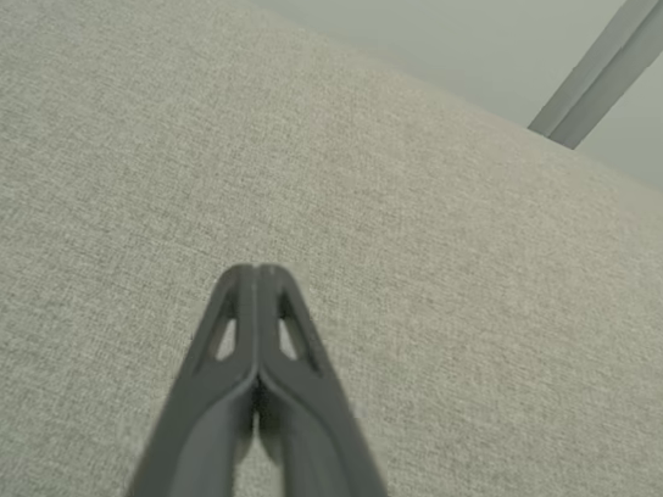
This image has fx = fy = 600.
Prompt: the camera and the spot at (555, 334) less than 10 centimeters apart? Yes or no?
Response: no

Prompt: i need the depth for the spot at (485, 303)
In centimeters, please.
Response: approximately 27.0 centimeters

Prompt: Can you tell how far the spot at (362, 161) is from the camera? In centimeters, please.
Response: approximately 31.2 centimeters

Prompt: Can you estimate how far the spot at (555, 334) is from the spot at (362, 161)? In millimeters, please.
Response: approximately 121 millimeters

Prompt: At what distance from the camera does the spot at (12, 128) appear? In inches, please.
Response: approximately 8.6 inches

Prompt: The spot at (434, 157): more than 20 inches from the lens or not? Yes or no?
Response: no

